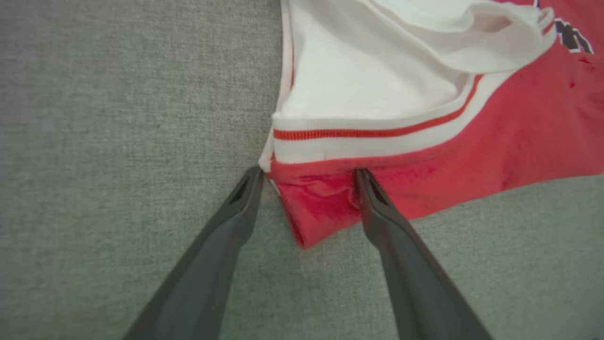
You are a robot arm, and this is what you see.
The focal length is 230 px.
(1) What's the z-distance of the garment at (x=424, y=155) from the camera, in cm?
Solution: The depth is 10.9 centimetres.
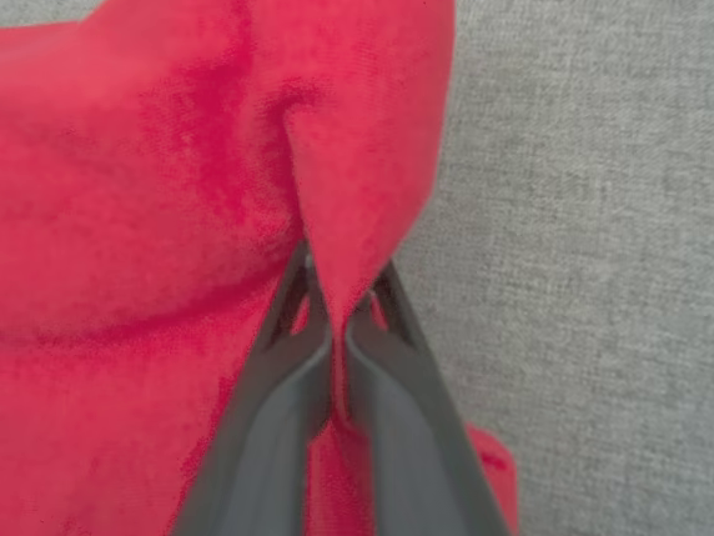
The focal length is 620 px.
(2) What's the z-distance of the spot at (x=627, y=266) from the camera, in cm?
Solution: The depth is 13.1 centimetres.
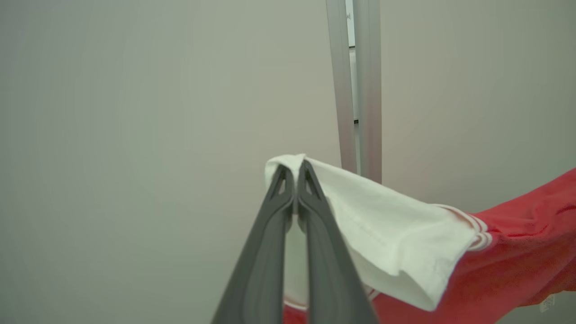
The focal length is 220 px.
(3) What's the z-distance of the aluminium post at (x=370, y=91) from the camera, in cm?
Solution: The depth is 36.8 centimetres.
